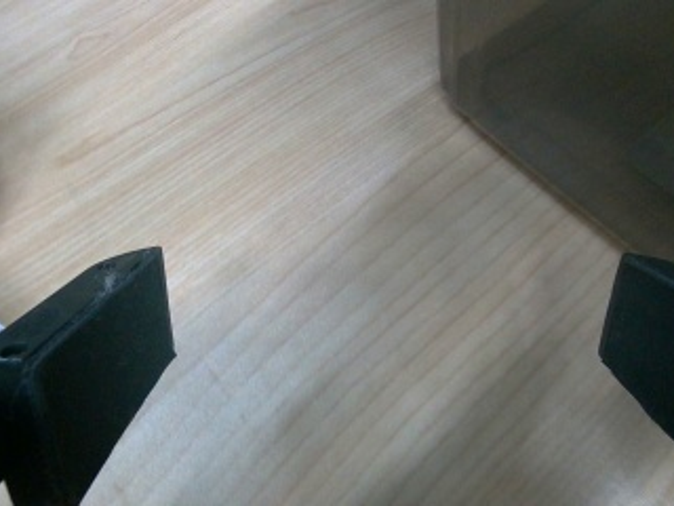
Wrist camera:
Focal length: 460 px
camera depth of pixel <268, 281> ... 6 inches.
pixel <66, 380> compared to pixel <272, 49>, nearer ... Pixel <66, 380>.
lens-to-pixel <584, 57> distance ... 4 inches.
